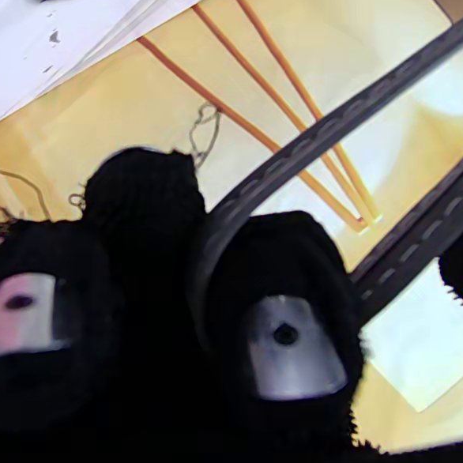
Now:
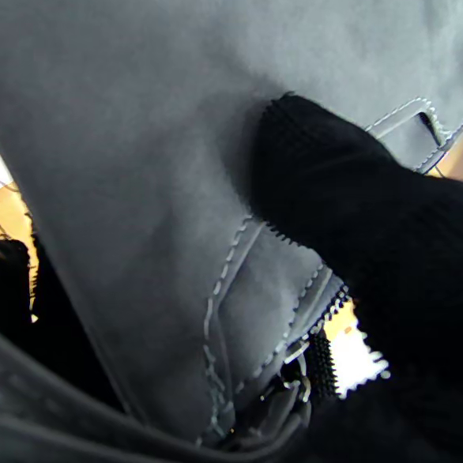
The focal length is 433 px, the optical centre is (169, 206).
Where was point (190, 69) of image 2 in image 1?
out of view
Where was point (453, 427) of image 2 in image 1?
on the gripper
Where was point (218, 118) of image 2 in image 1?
out of view
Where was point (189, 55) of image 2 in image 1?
out of view
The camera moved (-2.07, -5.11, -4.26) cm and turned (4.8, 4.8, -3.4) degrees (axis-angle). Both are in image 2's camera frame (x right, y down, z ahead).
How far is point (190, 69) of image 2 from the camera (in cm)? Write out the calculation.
Match in image 1: out of view, so can't triangulate
Depth by eye ≈ 9.4 cm
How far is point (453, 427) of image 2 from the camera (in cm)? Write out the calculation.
Match in image 1: it moves with the camera, so can't triangulate
Depth by eye ≈ 4.8 cm
